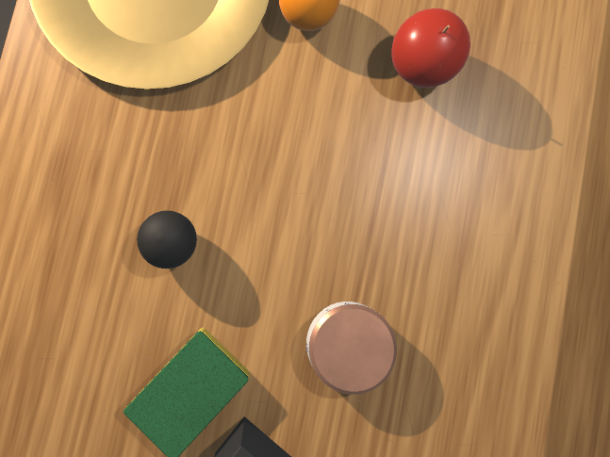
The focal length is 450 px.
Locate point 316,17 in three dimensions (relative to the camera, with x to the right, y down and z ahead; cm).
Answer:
(1.1, -21.1, 44.1)

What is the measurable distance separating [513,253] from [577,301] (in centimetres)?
8.3

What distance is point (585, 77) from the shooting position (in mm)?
509

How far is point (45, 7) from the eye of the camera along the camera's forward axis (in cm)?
44.3

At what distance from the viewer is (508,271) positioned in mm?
487

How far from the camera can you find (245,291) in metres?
0.46

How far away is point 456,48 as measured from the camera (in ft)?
1.40

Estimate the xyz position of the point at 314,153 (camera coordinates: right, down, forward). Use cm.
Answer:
(1.0, -8.1, 47.5)

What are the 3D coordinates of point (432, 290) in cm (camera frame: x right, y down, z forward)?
(13.2, 6.5, 47.8)

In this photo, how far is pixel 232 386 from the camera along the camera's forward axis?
16.79 inches

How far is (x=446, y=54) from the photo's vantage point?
0.43 meters

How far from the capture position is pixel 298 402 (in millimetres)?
458

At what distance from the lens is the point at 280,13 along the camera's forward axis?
1.579 ft

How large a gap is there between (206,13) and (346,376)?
402 millimetres
